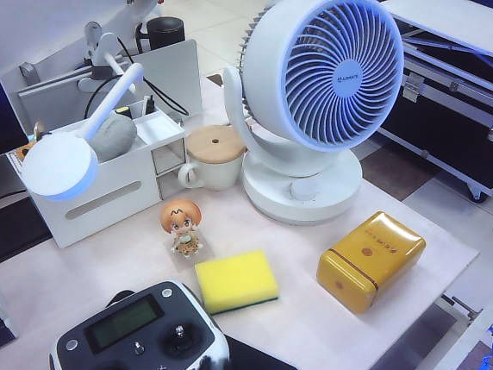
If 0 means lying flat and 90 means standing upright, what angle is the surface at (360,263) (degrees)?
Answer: 1 degree
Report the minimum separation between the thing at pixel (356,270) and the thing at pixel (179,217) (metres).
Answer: 0.169 metres
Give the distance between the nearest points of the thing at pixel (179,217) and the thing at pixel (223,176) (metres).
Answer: 0.100 metres
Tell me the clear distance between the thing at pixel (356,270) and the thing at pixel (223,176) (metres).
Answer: 0.220 metres
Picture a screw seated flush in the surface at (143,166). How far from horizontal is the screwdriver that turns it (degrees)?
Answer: 1 degree
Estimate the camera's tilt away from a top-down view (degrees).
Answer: 48 degrees
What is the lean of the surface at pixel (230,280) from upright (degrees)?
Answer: 89 degrees
